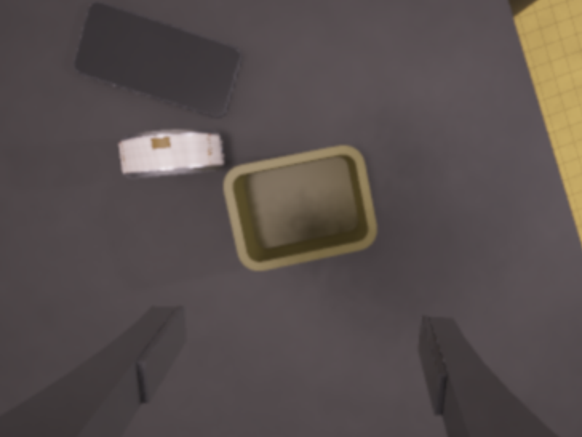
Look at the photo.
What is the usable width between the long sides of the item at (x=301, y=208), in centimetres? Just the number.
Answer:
7.5
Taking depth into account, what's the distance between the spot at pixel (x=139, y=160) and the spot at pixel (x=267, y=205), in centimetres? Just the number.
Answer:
12.9
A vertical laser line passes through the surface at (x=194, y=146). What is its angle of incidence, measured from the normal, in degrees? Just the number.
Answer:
39
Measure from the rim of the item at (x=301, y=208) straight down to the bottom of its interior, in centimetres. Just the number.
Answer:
7.4
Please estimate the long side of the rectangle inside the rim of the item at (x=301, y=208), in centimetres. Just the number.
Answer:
10.4
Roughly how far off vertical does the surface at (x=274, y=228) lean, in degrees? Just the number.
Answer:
90
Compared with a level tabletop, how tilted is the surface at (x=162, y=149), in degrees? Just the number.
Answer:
4
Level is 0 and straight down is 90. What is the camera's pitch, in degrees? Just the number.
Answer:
84
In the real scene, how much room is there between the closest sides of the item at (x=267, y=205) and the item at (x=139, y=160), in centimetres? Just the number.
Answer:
1.2
